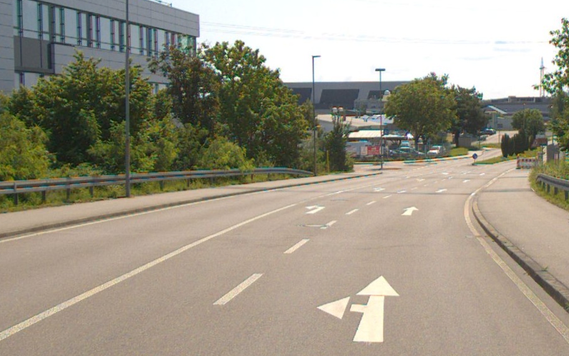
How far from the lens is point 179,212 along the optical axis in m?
28.2

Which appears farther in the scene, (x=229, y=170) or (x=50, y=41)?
(x=50, y=41)

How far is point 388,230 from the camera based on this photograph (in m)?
21.1

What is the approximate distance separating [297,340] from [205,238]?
1057 cm

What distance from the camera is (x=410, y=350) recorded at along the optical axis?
802cm

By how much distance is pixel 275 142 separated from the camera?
70.4m

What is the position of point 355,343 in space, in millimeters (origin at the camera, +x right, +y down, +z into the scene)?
(585, 1303, 8315)

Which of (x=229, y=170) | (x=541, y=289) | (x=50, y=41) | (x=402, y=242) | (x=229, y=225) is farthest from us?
(x=50, y=41)

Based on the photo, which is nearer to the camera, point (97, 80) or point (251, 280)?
point (251, 280)

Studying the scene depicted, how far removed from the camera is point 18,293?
11412mm

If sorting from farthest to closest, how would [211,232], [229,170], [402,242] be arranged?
[229,170] → [211,232] → [402,242]

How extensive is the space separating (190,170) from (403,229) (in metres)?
24.7

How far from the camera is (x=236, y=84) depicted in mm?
65446

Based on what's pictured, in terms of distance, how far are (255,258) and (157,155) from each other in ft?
82.2

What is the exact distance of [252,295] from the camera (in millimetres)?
11310

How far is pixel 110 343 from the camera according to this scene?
8492 mm

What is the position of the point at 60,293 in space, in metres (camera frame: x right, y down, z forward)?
(-2.44, 1.21, 11.46)

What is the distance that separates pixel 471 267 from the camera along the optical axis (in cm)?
1406

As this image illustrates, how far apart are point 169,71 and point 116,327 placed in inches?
1843

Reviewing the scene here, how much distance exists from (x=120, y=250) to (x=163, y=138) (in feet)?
87.2

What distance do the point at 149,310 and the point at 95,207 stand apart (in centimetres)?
1875

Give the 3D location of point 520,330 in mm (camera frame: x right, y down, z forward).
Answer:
(2116, 1310, 8894)

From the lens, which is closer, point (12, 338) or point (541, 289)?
point (12, 338)
